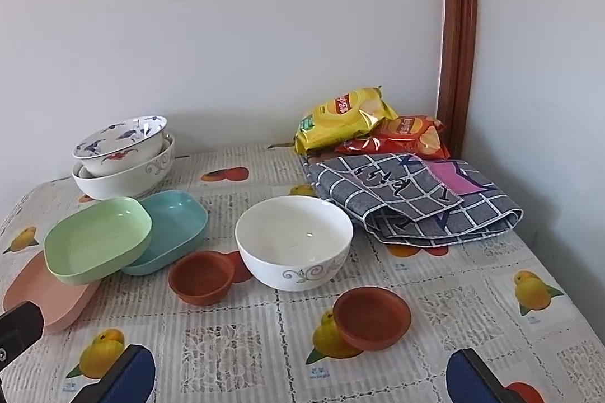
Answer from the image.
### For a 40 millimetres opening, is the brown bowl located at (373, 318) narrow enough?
No

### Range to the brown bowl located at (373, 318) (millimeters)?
322

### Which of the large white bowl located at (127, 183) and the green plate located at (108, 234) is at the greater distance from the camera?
large white bowl

